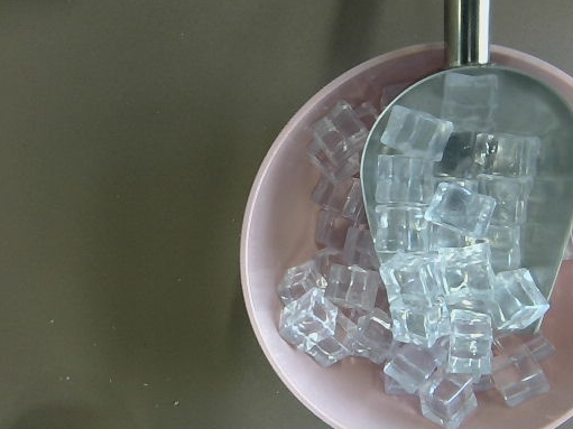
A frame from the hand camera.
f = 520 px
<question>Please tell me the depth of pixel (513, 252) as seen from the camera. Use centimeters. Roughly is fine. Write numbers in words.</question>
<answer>twenty-five centimetres</answer>
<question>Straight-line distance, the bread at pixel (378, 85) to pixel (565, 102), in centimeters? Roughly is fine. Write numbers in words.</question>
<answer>no bread in view</answer>
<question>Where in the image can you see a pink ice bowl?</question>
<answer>(274, 252)</answer>
